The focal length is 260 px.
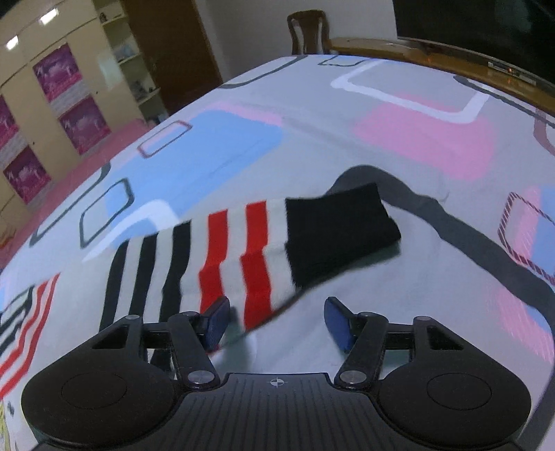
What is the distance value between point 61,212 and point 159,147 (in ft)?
0.83

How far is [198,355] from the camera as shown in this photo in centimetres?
6.7

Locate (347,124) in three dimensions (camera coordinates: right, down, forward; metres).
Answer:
(0.081, -0.135, 0.274)

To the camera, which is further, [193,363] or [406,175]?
[406,175]

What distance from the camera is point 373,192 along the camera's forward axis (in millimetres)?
185

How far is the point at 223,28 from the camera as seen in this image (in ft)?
7.27

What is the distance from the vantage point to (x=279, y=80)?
45.2cm

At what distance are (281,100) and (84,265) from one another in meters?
0.37

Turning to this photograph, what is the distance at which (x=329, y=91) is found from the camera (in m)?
0.35

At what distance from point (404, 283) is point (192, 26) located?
11.289 ft

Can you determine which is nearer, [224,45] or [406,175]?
[406,175]

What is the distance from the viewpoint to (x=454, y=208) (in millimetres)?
164

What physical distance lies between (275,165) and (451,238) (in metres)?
0.18

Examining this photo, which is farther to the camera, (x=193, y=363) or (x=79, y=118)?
(x=79, y=118)

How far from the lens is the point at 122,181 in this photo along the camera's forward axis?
355mm

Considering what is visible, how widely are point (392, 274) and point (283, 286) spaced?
0.07m

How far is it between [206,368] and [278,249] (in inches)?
4.83

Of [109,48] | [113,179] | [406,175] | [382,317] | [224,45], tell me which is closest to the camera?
[382,317]

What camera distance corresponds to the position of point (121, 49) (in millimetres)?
1743

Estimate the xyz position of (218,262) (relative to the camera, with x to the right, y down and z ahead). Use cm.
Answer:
(-4.4, 1.6, 19.0)

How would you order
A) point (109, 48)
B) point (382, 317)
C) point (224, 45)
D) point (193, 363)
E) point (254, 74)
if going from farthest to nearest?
point (224, 45), point (109, 48), point (254, 74), point (382, 317), point (193, 363)

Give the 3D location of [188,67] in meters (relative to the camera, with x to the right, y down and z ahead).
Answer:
(-1.055, -2.049, 2.462)

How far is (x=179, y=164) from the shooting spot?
325 millimetres
